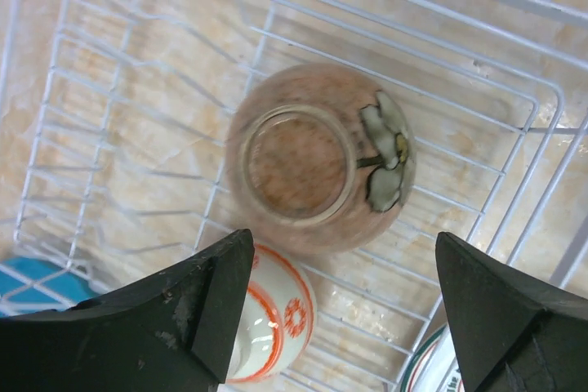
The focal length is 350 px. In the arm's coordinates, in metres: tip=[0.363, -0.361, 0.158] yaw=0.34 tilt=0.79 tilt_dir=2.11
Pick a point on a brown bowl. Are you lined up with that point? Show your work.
Brown bowl: pixel (320, 167)
Going straight down, the gripper lands at: (359, 222)
Offset right in the picture ≈ -0.020 m
Offset up in the picture ≈ 0.030 m
Picture right, in the arm's axes = (cos(yaw), sin(yaw)) = (cos(0.34), sin(0.34)) = (0.943, 0.333)
Picture up, in the arm's axes = (-sin(yaw), cos(yaw)) = (-0.333, 0.943)
Move = offset right · picture right + offset up · picture up = -0.020 · (0.943, 0.333) + 0.030 · (-0.333, 0.943) = (-0.029, 0.022) m
Target = tip + move = (0.363, -0.361) + (-0.029, 0.022) = (0.334, -0.339) m
Distance to move = √((-0.029)² + 0.022²) = 0.036 m
Lined up (within 0.02 m)? 0.036 ≥ 0.02, so no
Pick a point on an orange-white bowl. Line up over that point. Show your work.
Orange-white bowl: pixel (271, 322)
Going straight down, the gripper lands at: (359, 222)
Offset right in the picture ≈ -0.061 m
Offset up in the picture ≈ -0.074 m
Picture right, in the arm's axes = (cos(yaw), sin(yaw)) = (cos(0.34), sin(0.34)) = (0.943, 0.333)
Picture up, in the arm's axes = (-sin(yaw), cos(yaw)) = (-0.333, 0.943)
Move = offset right · picture right + offset up · picture up = -0.061 · (0.943, 0.333) + (-0.074) · (-0.333, 0.943) = (-0.033, -0.090) m
Target = tip + move = (0.363, -0.361) + (-0.033, -0.090) = (0.330, -0.451) m
Distance to move = √((-0.033)² + (-0.090)²) = 0.096 m
Lined up before the move (within 0.02 m)? 0.096 ≥ 0.02, so no
